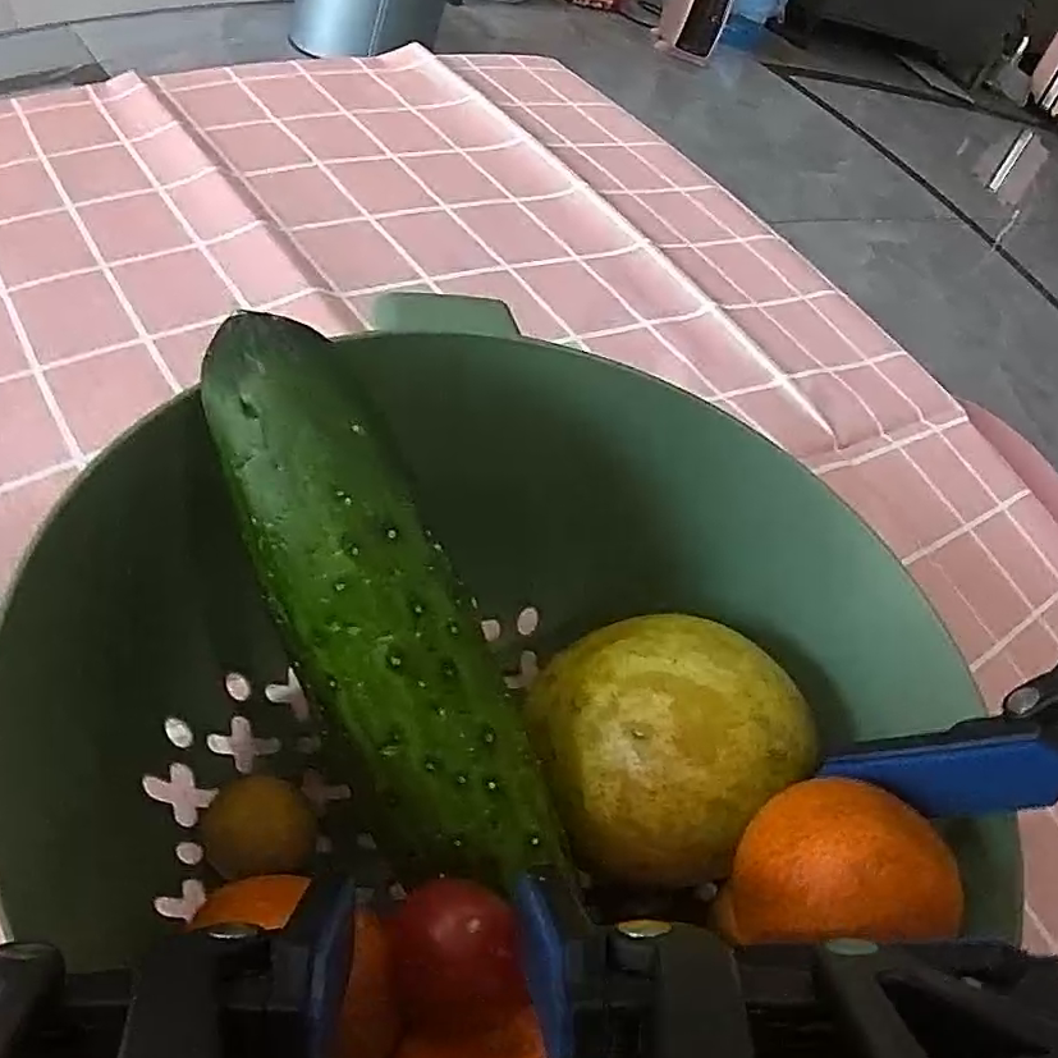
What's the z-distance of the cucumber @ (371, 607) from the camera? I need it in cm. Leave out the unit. 16.6
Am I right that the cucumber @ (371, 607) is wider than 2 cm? Yes
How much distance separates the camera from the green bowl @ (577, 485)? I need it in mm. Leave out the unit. 228
